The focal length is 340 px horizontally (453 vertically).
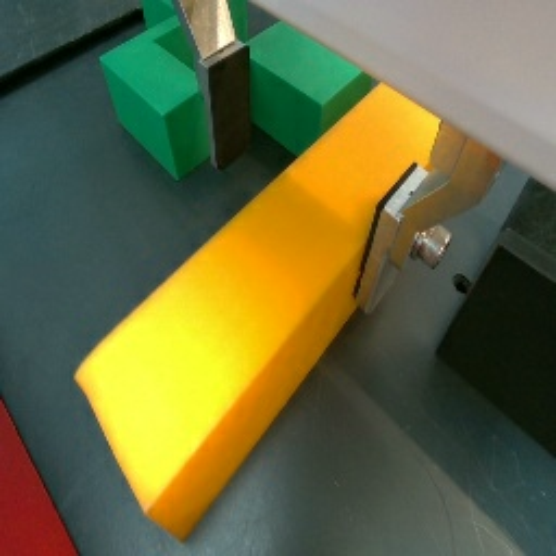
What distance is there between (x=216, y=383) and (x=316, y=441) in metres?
0.043

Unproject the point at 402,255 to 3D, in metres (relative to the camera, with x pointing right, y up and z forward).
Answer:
(0.043, 0.006, 0.111)

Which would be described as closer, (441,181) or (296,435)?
(441,181)

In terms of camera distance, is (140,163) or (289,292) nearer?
(289,292)

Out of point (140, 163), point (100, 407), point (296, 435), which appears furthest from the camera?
point (140, 163)

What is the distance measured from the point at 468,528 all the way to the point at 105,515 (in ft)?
0.376

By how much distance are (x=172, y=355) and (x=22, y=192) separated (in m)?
0.139

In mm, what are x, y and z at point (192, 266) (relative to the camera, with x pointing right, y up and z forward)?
(-27, 4, 115)

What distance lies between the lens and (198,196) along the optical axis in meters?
0.175

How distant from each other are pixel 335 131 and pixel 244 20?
0.126 metres

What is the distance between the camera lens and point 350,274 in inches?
4.82

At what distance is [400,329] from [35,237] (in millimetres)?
171

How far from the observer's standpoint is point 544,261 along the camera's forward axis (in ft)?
0.298

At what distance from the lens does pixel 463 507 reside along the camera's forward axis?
108 millimetres

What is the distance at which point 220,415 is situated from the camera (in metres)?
0.092

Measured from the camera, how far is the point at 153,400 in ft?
0.307

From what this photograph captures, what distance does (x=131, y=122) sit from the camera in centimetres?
19.0

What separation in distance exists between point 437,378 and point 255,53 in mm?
149

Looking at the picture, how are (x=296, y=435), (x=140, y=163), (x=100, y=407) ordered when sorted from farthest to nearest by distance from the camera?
(x=140, y=163), (x=296, y=435), (x=100, y=407)

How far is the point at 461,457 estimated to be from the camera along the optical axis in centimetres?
11.5

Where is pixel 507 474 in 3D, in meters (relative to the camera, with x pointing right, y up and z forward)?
(0.079, -0.049, 0.112)

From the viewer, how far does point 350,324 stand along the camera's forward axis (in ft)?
0.457

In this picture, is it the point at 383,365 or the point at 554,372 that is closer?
the point at 554,372
